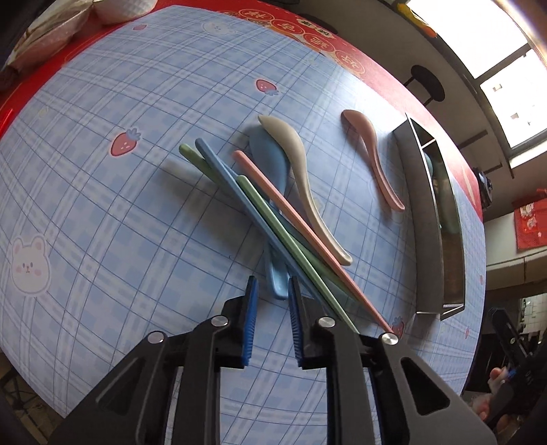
true distance point (101, 228) to point (150, 173) (cm)	5.7
true distance point (143, 315) to the blue spoon at (270, 159) (cm)	14.4
true distance point (324, 297) to point (146, 283) (cm)	12.6
true distance point (225, 122) to point (332, 211) (cm)	12.5
point (332, 211) z-depth (cm)	18.3
depth at the blue spoon at (270, 159) (cm)	15.1
